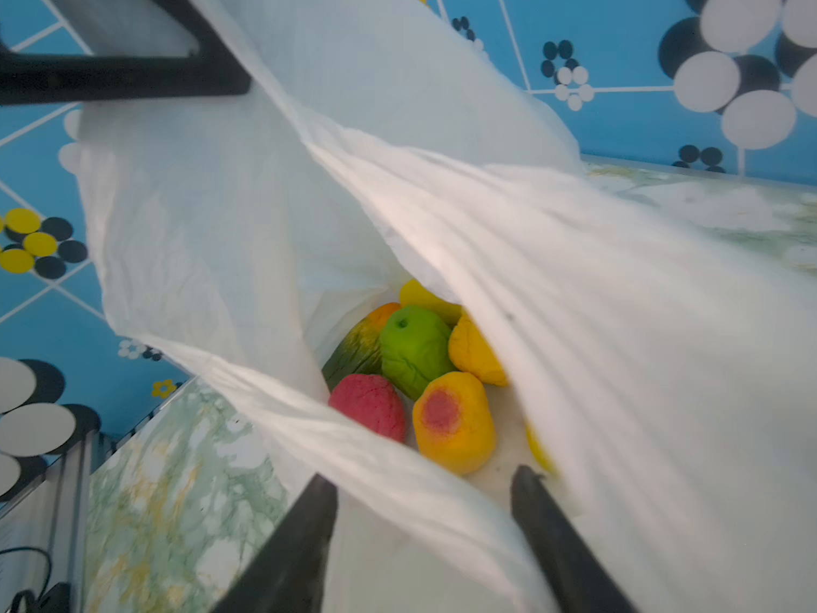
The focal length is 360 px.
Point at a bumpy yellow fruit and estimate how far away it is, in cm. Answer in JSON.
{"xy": [454, 429], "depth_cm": 25.6}
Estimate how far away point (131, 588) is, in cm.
34.0
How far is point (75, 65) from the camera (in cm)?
9.0
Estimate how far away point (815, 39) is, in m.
0.284
